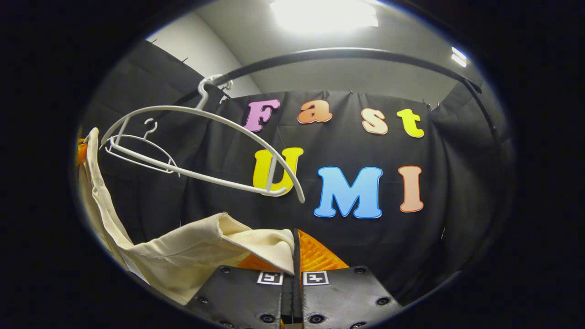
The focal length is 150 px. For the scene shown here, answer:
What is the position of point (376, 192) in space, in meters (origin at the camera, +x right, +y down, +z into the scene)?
(0.424, 0.141, 0.654)

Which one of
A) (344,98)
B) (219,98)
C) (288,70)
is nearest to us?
(344,98)

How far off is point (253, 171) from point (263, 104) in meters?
0.62

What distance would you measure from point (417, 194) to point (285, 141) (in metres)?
0.86

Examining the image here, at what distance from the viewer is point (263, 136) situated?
93.2 cm

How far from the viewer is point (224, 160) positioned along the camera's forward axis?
3.039 ft

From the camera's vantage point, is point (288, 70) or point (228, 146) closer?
point (228, 146)

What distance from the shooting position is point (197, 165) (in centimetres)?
90.4

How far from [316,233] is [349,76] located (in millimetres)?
2468

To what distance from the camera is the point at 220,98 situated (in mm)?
1152

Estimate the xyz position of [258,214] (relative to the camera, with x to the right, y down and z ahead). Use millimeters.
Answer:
(-187, 278, 727)

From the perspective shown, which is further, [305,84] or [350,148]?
[305,84]

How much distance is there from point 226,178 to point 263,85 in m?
2.28

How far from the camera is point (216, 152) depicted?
3.095ft

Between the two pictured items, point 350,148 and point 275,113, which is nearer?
point 350,148

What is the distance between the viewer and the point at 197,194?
0.81m

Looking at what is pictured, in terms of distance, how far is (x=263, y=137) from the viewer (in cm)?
92.7

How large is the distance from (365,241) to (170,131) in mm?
1409

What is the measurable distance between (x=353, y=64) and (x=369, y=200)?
7.231 ft

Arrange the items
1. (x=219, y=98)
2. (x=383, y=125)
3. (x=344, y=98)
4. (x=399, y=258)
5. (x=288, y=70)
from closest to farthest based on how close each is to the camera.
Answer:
(x=399, y=258), (x=383, y=125), (x=344, y=98), (x=219, y=98), (x=288, y=70)

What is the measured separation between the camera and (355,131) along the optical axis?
2.647 feet

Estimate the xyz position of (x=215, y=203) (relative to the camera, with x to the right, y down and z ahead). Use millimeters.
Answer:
(-473, 242, 773)

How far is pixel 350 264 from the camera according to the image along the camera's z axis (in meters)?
0.55
